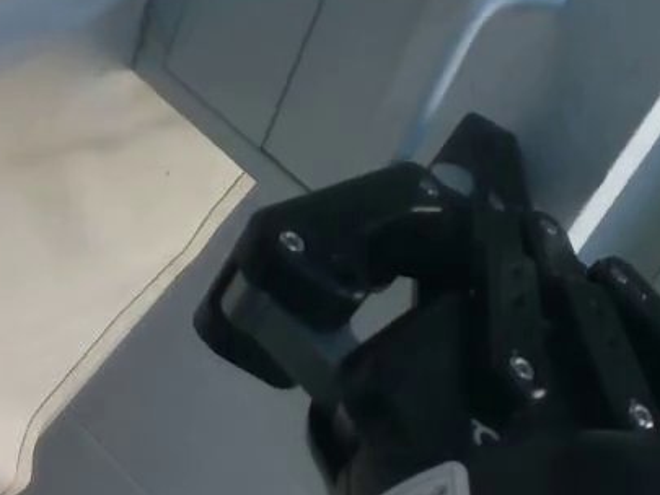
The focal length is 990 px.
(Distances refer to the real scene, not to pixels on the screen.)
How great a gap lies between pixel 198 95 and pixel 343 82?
99mm

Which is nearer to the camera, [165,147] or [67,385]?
[165,147]

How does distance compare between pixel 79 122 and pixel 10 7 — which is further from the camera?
pixel 79 122

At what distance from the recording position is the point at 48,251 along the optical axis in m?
0.600

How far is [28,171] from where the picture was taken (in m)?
0.541

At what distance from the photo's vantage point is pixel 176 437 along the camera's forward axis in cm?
133.1

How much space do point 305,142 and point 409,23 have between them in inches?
3.37

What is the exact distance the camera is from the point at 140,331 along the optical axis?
1342 millimetres

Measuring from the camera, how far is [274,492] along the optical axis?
1268 millimetres

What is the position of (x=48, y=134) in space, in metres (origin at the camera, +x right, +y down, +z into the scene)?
(-0.149, -0.059, 0.533)

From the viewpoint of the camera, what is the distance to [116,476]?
138.1 centimetres

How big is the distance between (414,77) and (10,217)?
250 mm

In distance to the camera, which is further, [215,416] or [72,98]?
[215,416]

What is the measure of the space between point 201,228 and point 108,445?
0.760 m

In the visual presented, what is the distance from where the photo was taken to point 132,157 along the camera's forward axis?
60.2 centimetres

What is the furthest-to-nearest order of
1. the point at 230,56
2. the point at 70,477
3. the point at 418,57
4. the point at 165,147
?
the point at 70,477 → the point at 165,147 → the point at 230,56 → the point at 418,57

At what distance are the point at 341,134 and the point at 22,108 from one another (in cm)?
16.2

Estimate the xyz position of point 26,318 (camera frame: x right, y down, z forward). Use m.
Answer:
(-0.191, 0.045, 0.630)

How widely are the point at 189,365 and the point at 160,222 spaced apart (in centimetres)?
66.7

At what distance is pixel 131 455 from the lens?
1368 millimetres

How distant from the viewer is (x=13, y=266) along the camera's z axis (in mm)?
584

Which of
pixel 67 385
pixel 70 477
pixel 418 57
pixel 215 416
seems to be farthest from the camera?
pixel 70 477

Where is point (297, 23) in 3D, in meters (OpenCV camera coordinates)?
(-0.015, -0.105, 0.476)
